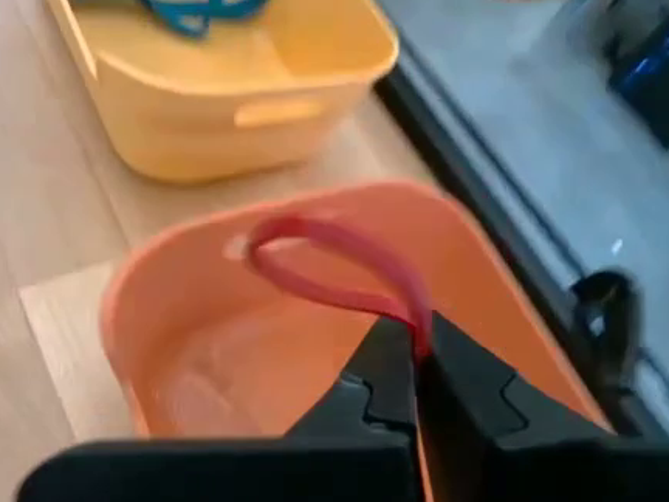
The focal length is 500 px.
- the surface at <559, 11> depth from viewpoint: 2.68 metres
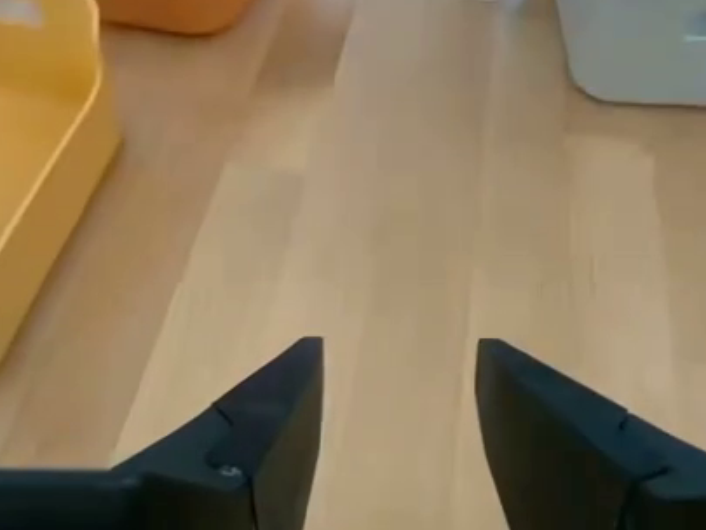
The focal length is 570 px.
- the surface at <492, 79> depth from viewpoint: 0.34 metres
